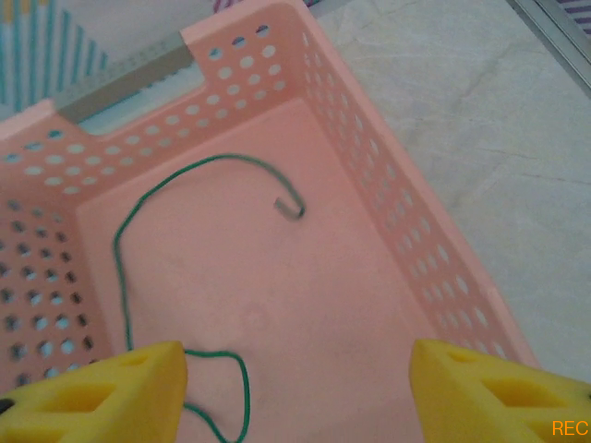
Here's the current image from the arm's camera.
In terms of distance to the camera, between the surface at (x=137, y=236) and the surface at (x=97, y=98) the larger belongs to the surface at (x=137, y=236).
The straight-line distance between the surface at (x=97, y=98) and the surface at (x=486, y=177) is 9.4 inches.
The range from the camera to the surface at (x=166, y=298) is 9.5 inches.
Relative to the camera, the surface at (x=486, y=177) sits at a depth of 9.2 inches.
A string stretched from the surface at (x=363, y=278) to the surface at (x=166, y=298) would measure 5.1 inches.
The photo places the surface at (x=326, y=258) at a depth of 9.1 inches.
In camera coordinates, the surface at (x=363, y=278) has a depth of 8.9 inches.
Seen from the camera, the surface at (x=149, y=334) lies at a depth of 9.3 inches.
